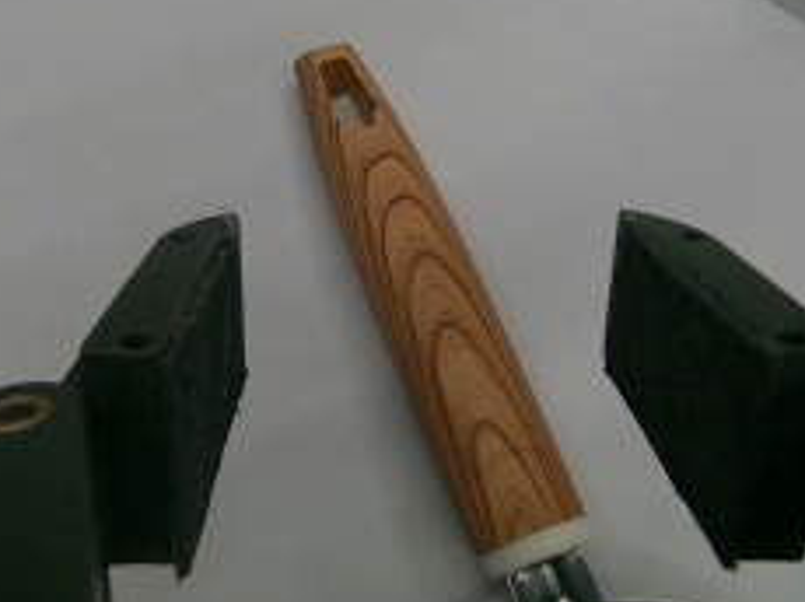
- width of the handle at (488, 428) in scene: 2.0cm
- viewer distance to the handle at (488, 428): 13.5cm
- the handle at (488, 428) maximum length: 11.5cm
